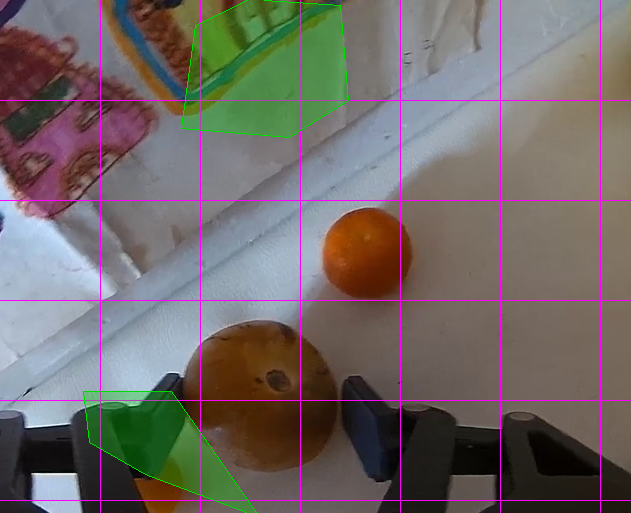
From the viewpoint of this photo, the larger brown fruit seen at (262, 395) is 0.14 metres away.
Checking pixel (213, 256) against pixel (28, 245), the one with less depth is pixel (28, 245).
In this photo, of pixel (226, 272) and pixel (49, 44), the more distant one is pixel (226, 272).
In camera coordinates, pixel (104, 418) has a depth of 0.09 metres.
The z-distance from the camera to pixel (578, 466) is 0.07 metres.
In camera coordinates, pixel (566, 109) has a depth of 0.21 metres.
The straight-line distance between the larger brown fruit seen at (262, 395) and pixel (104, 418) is 0.06 metres.
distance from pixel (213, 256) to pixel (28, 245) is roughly 0.08 metres
